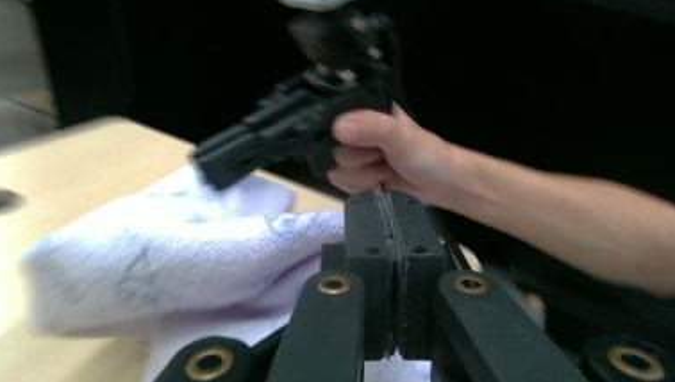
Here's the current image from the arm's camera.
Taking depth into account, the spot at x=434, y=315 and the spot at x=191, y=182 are 21.7 cm apart.
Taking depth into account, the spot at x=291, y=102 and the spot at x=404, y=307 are 21.3 cm apart.
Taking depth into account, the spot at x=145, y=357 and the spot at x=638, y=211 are 42.3 cm apart.
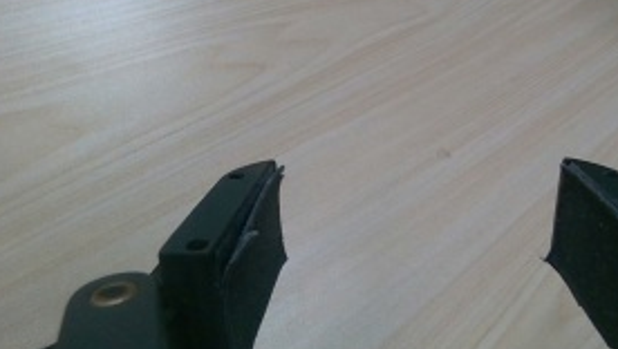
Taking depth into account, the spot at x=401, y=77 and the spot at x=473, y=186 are 7.1 cm apart.
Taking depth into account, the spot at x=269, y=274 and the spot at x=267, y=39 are 17.5 cm apart.
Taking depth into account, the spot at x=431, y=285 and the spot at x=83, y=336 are 13.4 cm apart.
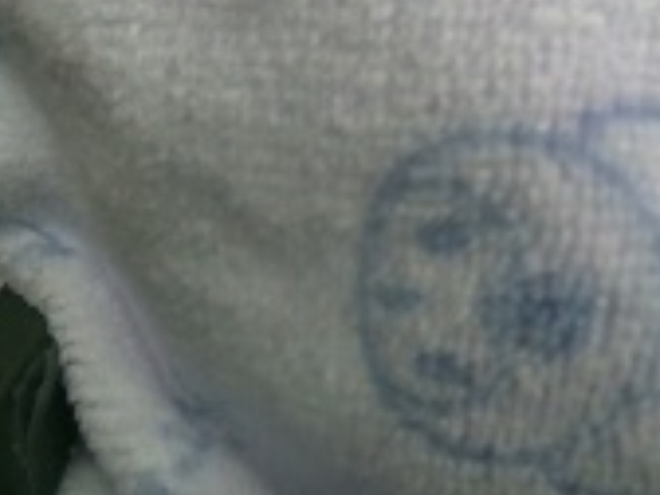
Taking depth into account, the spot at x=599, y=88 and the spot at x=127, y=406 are 4.6 cm apart.
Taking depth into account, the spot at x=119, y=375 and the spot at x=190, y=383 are 0.6 cm apart.
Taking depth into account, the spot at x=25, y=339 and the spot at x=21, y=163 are 1.6 cm apart.
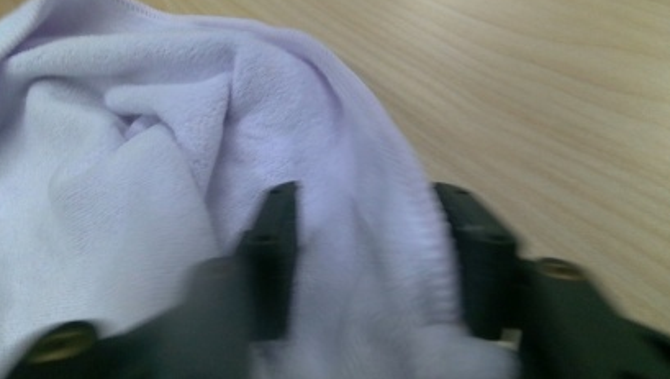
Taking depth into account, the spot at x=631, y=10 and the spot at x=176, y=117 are 20.0 cm apart.
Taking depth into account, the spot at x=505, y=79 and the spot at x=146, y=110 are 15.5 cm apart.
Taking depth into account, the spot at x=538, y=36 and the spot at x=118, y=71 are 18.9 cm apart.
